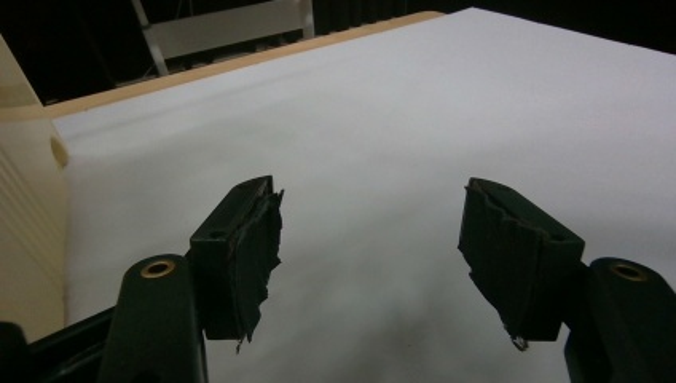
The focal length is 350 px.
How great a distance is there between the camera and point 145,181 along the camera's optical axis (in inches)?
10.86

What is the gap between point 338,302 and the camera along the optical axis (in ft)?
0.615

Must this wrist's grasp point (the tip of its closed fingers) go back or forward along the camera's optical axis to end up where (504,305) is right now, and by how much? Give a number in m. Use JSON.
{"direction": "back", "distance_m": 0.029}

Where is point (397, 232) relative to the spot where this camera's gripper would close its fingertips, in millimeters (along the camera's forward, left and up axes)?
(111, -28, -24)

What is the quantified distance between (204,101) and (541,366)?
371 millimetres

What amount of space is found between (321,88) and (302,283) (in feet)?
0.832

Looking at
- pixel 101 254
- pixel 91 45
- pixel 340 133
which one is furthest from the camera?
pixel 91 45

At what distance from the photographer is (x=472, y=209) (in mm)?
97

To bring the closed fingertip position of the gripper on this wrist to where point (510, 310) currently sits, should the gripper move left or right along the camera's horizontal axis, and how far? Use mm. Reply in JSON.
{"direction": "right", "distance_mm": 30}

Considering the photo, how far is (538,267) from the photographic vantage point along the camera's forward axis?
72mm

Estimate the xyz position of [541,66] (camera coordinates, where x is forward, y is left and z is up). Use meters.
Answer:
(0.404, -0.239, 0.148)

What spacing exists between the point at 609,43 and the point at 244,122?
472 mm

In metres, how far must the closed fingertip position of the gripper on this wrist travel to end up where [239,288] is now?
0.051

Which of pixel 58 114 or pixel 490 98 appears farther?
pixel 58 114

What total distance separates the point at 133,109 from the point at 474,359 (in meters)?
0.393

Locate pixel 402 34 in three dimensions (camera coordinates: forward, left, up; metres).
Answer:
(0.513, -0.096, 0.234)

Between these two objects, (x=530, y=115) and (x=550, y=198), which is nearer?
(x=550, y=198)

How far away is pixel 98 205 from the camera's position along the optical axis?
0.258 meters

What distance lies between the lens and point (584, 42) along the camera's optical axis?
0.454 meters

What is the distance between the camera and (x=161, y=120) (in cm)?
35.1

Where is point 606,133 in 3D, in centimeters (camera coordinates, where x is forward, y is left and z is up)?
(29.5, -23.0, 5.0)

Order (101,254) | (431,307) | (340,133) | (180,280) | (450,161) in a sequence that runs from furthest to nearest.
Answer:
(340,133) → (450,161) → (101,254) → (431,307) → (180,280)

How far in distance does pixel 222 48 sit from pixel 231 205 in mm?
1811

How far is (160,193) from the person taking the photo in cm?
26.4

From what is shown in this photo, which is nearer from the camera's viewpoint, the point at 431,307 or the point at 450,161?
the point at 431,307

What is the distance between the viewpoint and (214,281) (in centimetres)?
7.4

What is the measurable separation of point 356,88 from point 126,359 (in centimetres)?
36.4
